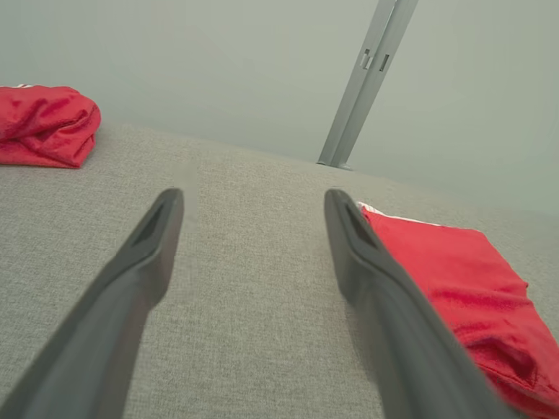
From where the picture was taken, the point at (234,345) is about 23 cm away.
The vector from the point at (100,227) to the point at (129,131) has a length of 18 cm.
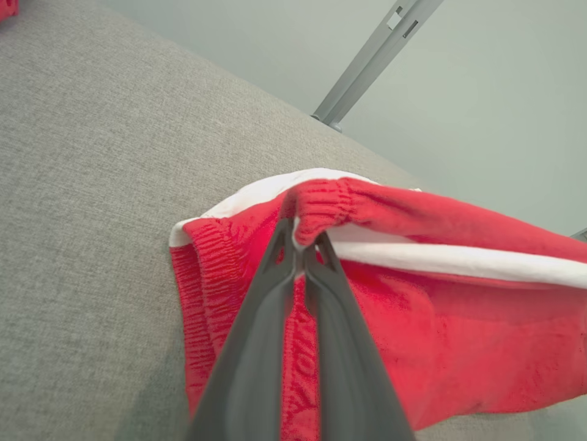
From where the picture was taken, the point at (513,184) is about 84 cm away.
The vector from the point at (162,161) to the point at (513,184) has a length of 96 cm.
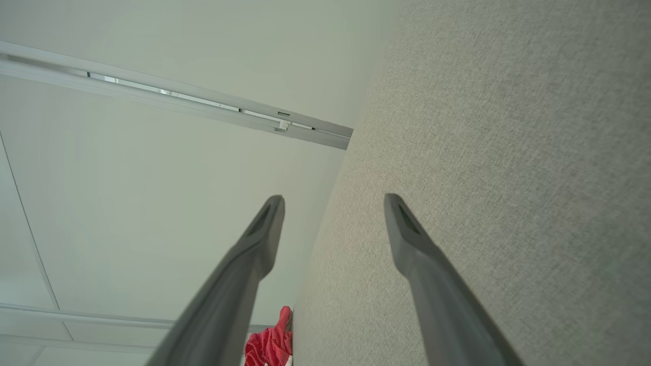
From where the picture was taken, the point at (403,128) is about 27 cm away.
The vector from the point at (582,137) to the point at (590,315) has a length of 8 cm.
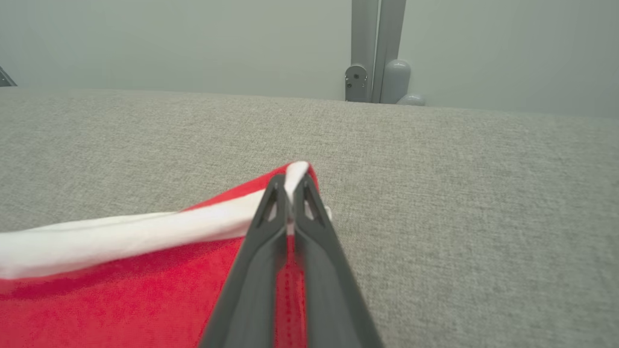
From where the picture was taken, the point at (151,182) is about 16 cm away.
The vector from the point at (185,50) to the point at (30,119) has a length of 30 cm.
